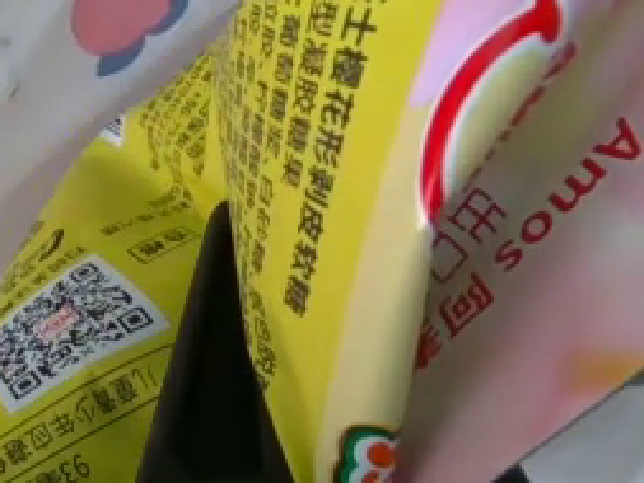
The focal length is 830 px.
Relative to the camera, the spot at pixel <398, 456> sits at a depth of 6.8 cm.
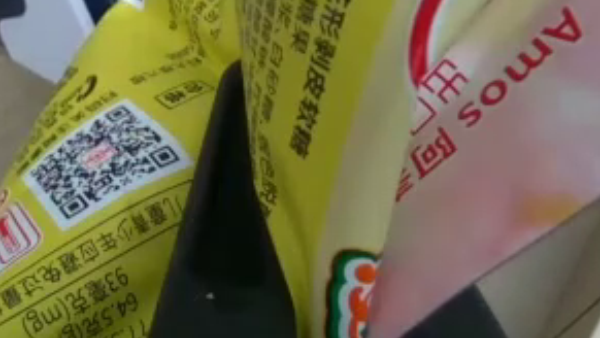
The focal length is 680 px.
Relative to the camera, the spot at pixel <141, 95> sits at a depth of 11.5 cm.
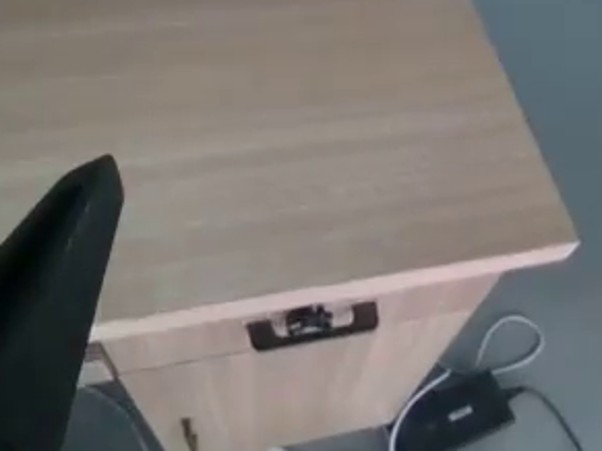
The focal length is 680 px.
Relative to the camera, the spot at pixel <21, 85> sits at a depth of 52.2 cm.
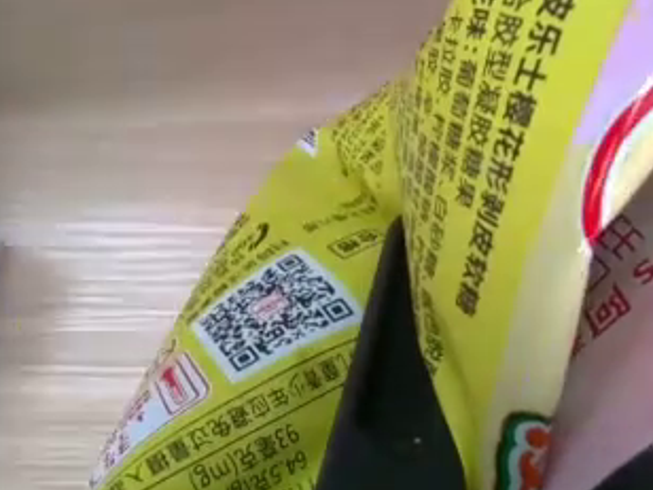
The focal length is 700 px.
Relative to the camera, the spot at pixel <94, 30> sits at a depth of 37.9 cm.
